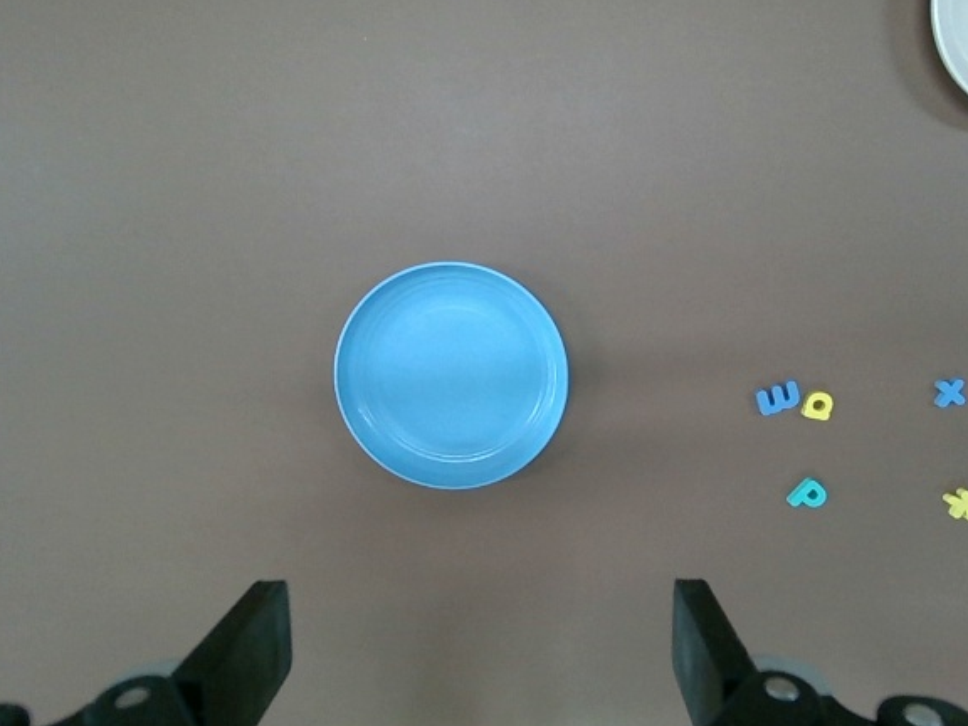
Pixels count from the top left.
- Looking at the picture, what's the actual width of the blue plate?
1: 5 in
2: 8 in
- 2
